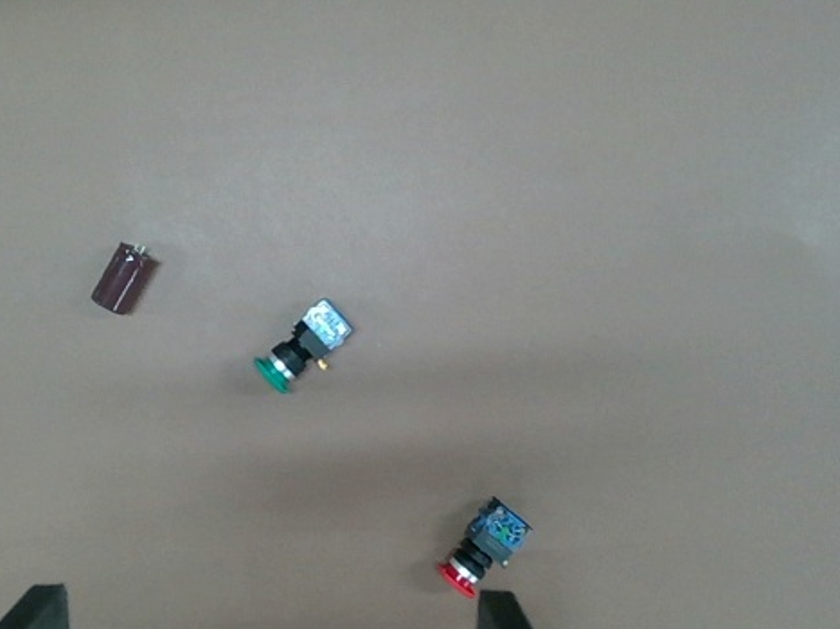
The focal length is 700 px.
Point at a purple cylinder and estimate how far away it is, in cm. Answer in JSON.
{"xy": [125, 277], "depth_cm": 54.1}
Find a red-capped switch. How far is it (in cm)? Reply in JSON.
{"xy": [486, 547], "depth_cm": 56.0}
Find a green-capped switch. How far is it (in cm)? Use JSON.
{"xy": [299, 351], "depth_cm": 54.9}
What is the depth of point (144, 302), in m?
0.568
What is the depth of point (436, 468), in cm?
58.1
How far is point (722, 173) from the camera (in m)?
0.556
